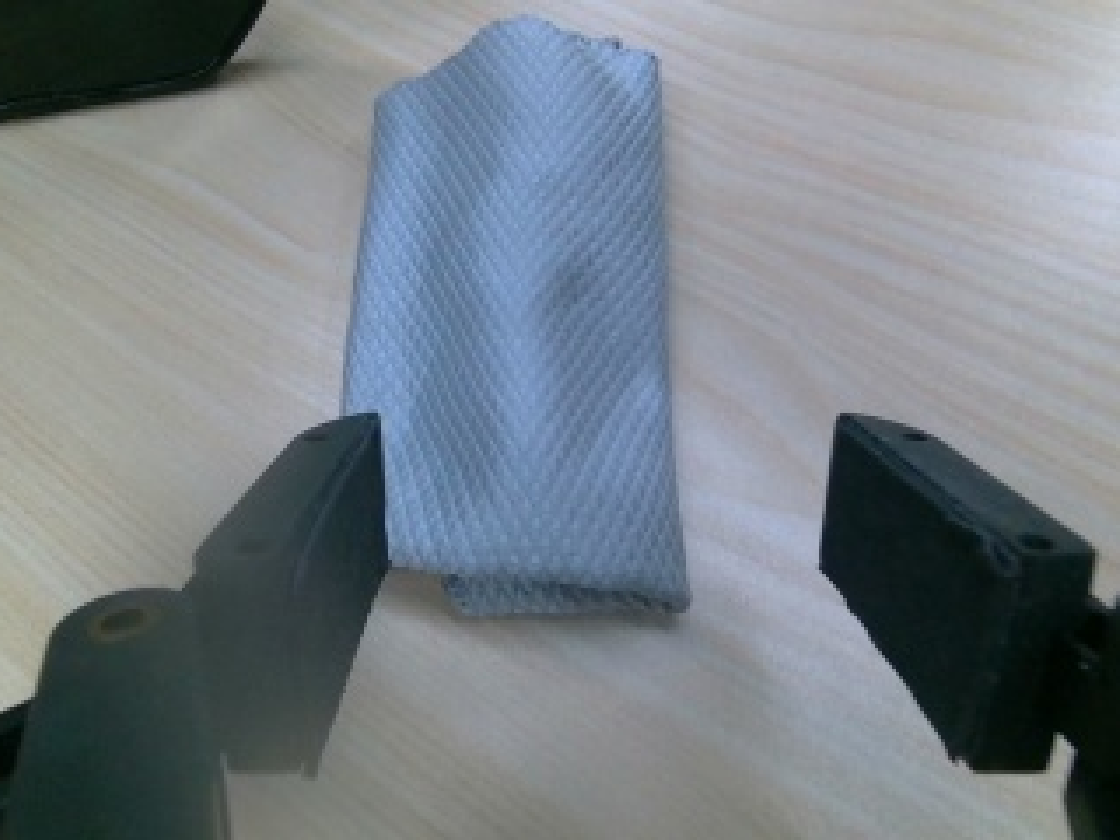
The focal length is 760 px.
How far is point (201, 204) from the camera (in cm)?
18.9
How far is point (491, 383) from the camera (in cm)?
15.0
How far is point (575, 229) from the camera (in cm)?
15.8
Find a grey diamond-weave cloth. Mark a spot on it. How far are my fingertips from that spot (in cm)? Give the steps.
Where the fingertips would meet: at (602, 463), depth ≈ 11.2 cm
Grey diamond-weave cloth: at (509, 306), depth ≈ 15.0 cm
Forward = object depth - fingertip depth = 15.0 - 11.2 = 3.8 cm
Right of the fingertips ≈ -1.5 cm
Down from the fingertips ≈ -2.9 cm
Total distance = √(forward² + right² + down²) = √(3.8² + (-1.5)² + (-2.9)²) = 5.0 cm
